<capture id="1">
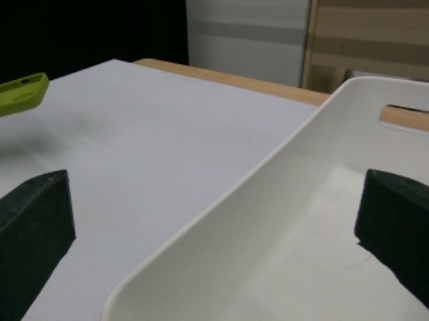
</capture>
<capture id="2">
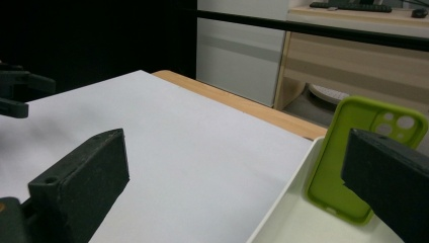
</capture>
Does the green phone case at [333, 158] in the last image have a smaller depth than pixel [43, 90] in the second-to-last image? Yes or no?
Yes.

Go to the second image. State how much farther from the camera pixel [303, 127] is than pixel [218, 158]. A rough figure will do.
0.12 meters.

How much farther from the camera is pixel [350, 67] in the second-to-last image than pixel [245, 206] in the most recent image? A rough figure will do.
1.12 meters.

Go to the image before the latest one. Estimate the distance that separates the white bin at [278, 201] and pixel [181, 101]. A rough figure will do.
0.32 meters.

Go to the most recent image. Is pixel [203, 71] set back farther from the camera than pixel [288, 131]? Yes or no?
Yes.

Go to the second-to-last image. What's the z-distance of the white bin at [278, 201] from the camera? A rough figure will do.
0.21 meters.

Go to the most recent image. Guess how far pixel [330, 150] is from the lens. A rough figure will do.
0.26 meters.

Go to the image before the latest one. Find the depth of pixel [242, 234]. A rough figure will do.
0.18 meters.

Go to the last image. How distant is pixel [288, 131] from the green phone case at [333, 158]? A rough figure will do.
0.22 meters.

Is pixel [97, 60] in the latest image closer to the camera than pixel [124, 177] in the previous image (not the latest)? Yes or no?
No.

